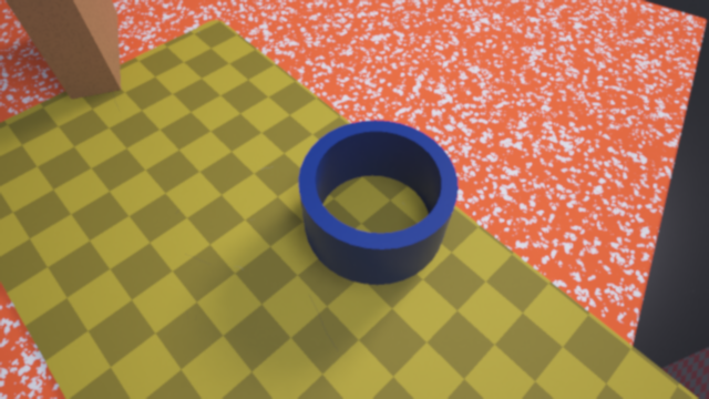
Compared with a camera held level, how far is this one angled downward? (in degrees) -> 56
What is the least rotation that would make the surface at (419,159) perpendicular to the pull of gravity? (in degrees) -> 90
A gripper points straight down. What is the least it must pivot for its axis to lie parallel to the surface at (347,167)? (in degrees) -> 0
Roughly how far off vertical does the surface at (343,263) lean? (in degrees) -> 0
